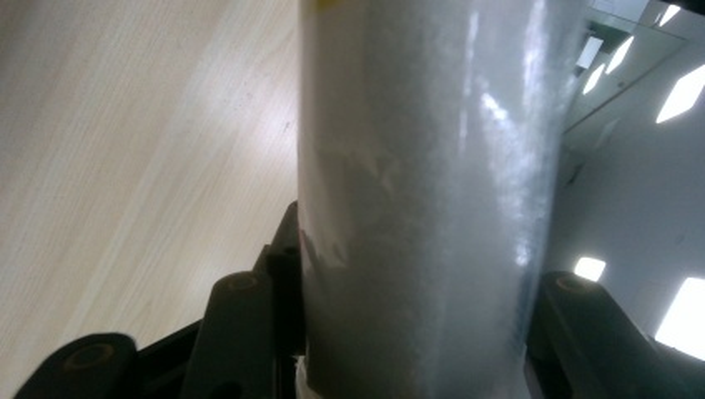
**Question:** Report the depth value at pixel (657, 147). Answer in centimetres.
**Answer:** 221.8

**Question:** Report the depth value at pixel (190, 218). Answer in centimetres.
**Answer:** 28.7

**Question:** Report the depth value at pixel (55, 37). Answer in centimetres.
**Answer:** 14.5

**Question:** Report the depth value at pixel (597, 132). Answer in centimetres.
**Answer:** 240.8

